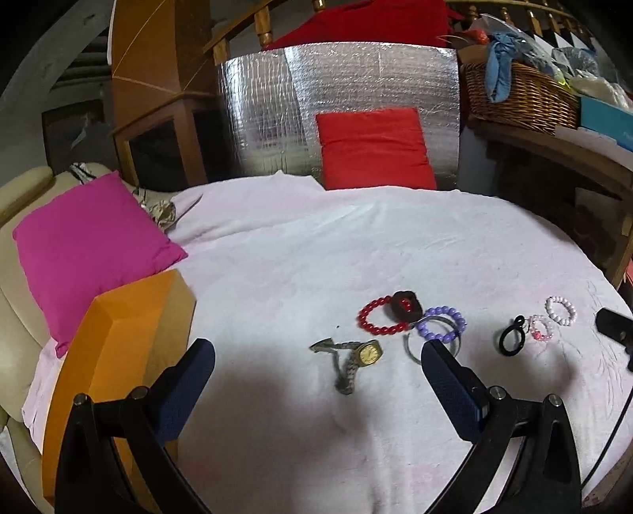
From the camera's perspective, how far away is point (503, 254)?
349mm

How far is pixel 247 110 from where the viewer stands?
33.00 inches

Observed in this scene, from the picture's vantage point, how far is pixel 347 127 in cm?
79.7

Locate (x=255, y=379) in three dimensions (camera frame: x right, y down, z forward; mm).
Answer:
(-64, 114, 233)

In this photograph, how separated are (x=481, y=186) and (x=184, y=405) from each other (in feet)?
4.210

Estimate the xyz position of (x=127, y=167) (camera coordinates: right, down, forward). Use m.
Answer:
(-0.835, -0.460, 0.759)

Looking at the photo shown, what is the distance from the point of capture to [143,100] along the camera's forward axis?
0.599 meters

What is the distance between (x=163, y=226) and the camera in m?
0.545

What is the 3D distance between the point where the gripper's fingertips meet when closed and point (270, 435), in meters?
0.131

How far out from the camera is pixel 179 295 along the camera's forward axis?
28.8 cm

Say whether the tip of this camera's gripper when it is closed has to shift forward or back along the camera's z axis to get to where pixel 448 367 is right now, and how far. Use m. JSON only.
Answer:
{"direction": "back", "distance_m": 0.053}

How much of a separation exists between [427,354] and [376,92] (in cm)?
101.9

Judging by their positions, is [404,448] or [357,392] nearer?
[404,448]

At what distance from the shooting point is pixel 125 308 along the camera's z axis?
31.7cm

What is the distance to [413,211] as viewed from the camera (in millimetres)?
526

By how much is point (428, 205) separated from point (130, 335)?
0.689 m

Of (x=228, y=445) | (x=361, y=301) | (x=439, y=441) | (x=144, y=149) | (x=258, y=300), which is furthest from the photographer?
(x=144, y=149)

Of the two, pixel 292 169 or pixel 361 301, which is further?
pixel 292 169

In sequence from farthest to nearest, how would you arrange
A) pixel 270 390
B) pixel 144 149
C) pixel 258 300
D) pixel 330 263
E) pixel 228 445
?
1. pixel 144 149
2. pixel 330 263
3. pixel 258 300
4. pixel 270 390
5. pixel 228 445

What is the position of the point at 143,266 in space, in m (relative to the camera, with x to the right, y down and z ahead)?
(-0.370, -0.011, 0.424)

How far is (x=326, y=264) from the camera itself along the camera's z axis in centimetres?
38.6

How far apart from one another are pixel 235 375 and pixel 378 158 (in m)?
0.783

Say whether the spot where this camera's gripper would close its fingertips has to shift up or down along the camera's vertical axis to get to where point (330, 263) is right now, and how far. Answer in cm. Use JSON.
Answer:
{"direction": "up", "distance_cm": 4.8}

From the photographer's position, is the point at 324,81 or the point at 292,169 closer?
the point at 324,81

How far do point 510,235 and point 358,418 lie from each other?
485mm

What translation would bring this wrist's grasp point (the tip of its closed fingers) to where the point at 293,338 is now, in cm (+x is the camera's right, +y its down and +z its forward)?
(-2.6, 4.4, 14.6)

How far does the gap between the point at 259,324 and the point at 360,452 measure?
0.648ft
